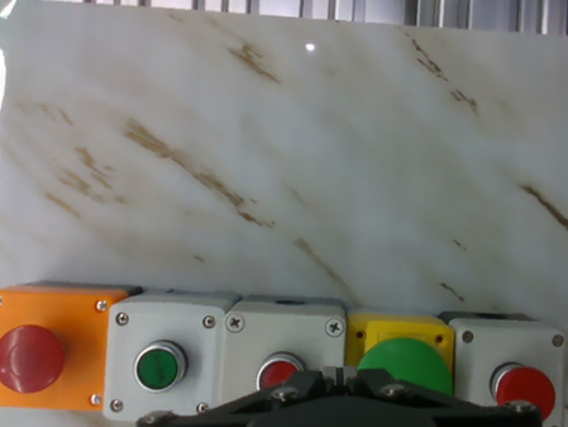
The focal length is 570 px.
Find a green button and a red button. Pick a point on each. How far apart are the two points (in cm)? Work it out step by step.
Green button: pixel (406, 356), depth ≈ 34.3 cm
Red button: pixel (30, 350), depth ≈ 33.1 cm
Gap in the image plane ≈ 21.8 cm
Depth gap = 34.3 - 33.1 = 1.2 cm
Straight-line distance = √(gap in the image plane² + depth gap²) = √(21.8² + 1.2²) = 21.8 cm
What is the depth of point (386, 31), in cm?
43.2
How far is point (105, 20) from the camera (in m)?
0.421
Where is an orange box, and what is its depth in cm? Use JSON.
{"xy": [63, 307], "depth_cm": 35.5}
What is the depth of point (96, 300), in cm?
35.8
